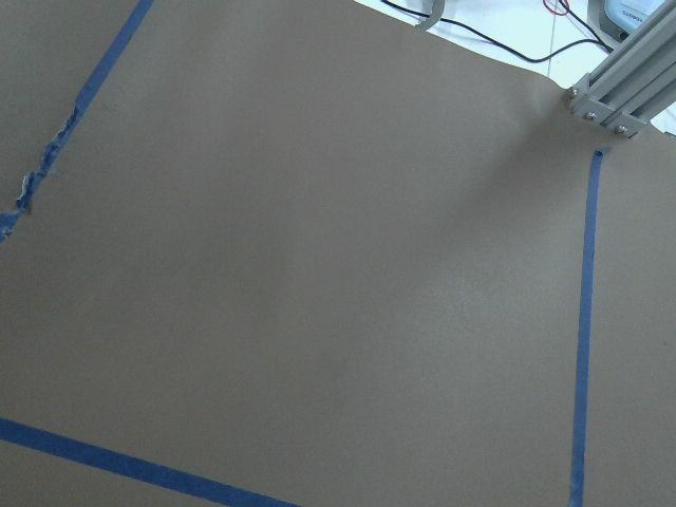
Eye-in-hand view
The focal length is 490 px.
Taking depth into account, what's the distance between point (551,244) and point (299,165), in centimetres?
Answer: ~20.8 centimetres
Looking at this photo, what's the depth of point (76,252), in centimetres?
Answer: ~29.8 centimetres
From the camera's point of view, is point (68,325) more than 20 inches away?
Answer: no
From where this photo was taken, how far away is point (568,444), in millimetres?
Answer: ~330 millimetres
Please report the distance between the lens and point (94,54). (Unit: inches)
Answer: ~13.9 inches
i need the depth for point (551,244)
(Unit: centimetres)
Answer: ~39.0 centimetres
